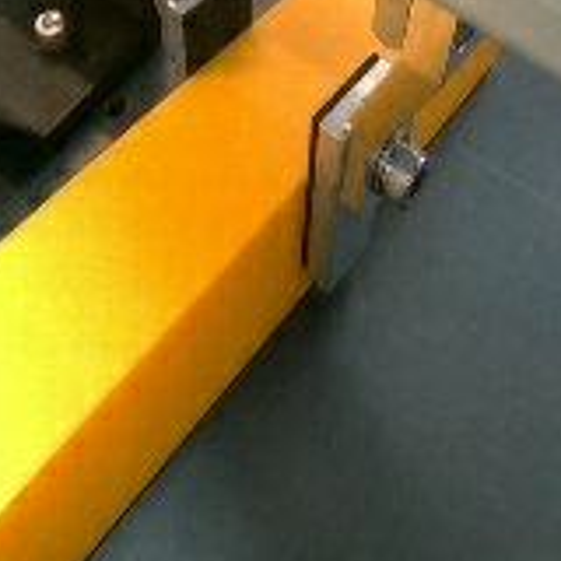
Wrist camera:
the point at (82, 506) depth from viewpoint:
10 cm
camera-to-point at (257, 334) distance:
14 cm
real distance the point at (110, 282) to the point at (257, 334):
4 cm
